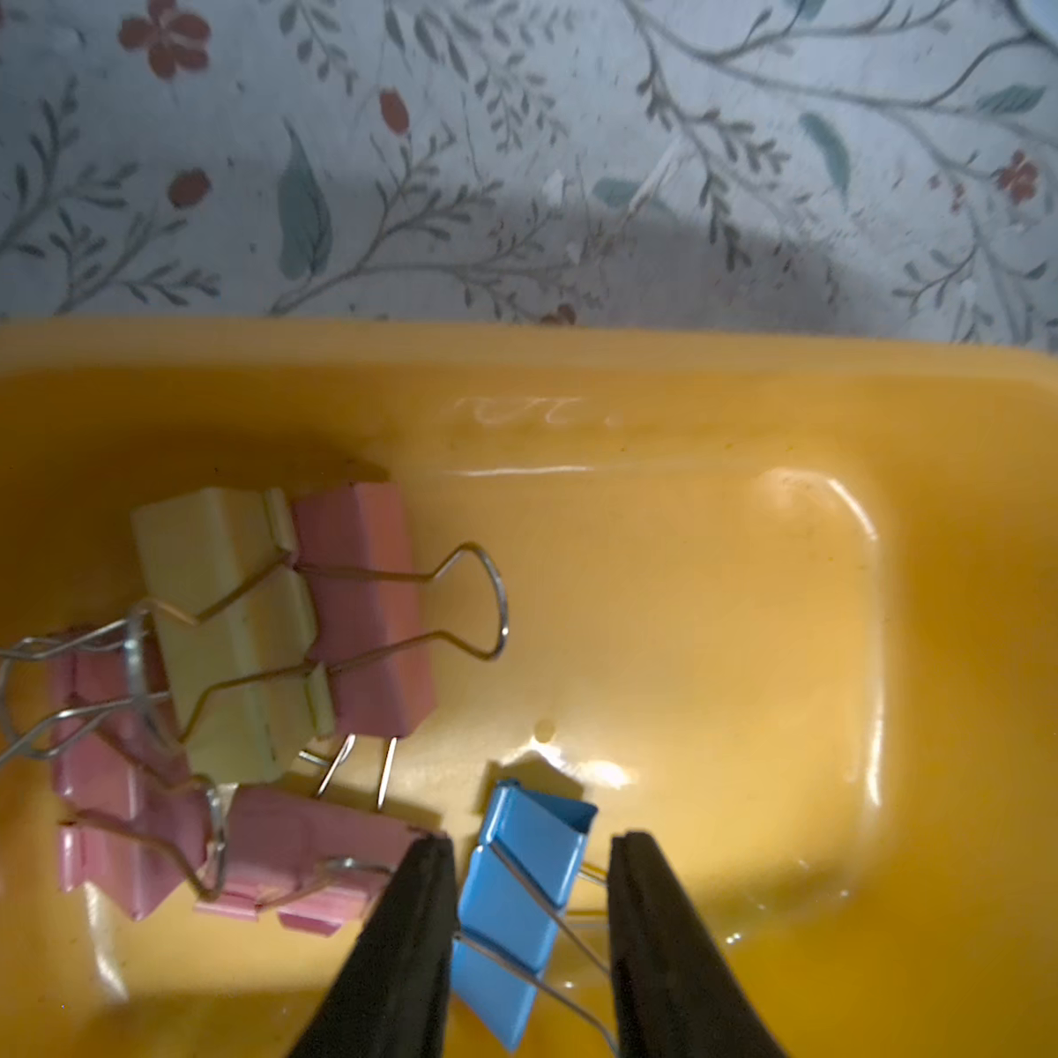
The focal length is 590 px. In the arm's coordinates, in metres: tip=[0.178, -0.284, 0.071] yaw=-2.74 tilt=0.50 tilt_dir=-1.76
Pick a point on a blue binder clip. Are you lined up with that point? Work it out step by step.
Blue binder clip: pixel (521, 897)
Where the gripper would land: (457, 728)
Gap right in the image ~ 0.014 m
Gap up in the image ~ -0.037 m
Image right, in the arm's axes = (cos(yaw), sin(yaw)) = (cos(-2.74), sin(-2.74)) = (-0.920, -0.391)
Image up, in the arm's axes = (-sin(yaw), cos(yaw)) = (0.391, -0.920)
Move = gap right * image right + gap up * image up = 0.014 * (-0.920, -0.391) + (-0.037) * (0.391, -0.920) = (-0.027, 0.029) m
Goal = tip + move = (0.178, -0.284) + (-0.027, 0.029) = (0.151, -0.255) m
Length of the move = sqrt((-0.027)**2 + 0.029**2) = 0.040 m
Lined up (within 0.02 m)? 0.040 >= 0.02, so no
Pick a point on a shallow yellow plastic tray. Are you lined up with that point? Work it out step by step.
Shallow yellow plastic tray: pixel (961, 643)
Where the gripper would land: (457, 728)
Gap right in the image ~ 0.134 m
Gap up in the image ~ 0.017 m
Image right, in the arm's axes = (cos(yaw), sin(yaw)) = (cos(-2.74), sin(-2.74)) = (-0.920, -0.391)
Image up, in the arm's axes = (-sin(yaw), cos(yaw)) = (0.391, -0.920)
Move = gap right * image right + gap up * image up = 0.134 * (-0.920, -0.391) + 0.017 * (0.391, -0.920) = (-0.117, -0.068) m
Goal = tip + move = (0.178, -0.284) + (-0.117, -0.068) = (0.061, -0.352) m
Length of the move = sqrt((-0.117)**2 + (-0.068)**2) = 0.135 m
Lined up (within 0.02 m)? 0.135 >= 0.02, so no
